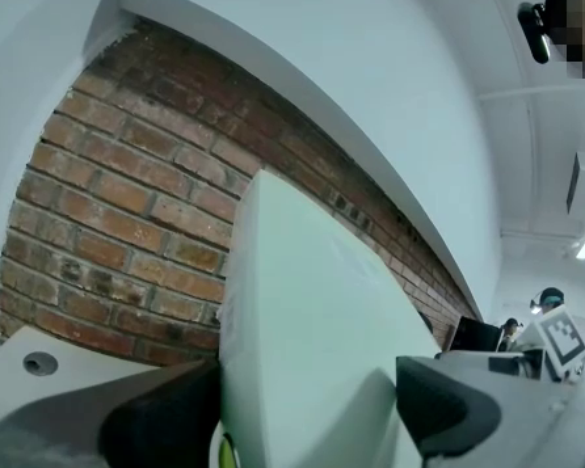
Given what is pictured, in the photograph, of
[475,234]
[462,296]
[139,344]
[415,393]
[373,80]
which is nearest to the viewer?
[415,393]

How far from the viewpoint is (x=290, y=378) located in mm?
60

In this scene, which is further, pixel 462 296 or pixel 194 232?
pixel 462 296

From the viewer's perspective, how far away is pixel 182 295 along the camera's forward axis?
1.221ft

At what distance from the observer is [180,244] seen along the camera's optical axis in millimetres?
372

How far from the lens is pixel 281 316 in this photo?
0.260 ft

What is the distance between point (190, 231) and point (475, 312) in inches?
119.78

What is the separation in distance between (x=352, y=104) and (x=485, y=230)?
163.1 centimetres

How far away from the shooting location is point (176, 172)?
14.39 inches

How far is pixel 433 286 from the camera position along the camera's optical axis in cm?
100.4

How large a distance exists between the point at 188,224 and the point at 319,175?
0.354m

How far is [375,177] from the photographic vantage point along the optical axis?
0.568m

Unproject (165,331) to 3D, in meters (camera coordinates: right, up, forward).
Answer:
(-0.271, -0.196, 0.350)

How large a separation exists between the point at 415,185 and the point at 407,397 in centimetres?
61.9

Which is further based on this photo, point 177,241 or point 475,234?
point 475,234

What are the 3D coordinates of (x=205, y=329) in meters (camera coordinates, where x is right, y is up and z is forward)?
(-0.198, -0.209, 0.393)

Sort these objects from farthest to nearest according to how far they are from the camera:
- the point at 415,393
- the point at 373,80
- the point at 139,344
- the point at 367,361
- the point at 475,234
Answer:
1. the point at 475,234
2. the point at 373,80
3. the point at 139,344
4. the point at 367,361
5. the point at 415,393

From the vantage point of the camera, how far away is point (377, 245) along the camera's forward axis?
683mm

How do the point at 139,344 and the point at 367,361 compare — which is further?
the point at 139,344

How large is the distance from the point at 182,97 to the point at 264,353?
0.498 meters

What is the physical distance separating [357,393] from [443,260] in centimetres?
113.5

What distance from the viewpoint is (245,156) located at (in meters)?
0.438

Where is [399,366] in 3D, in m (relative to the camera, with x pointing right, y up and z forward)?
(0.048, -0.059, 0.070)
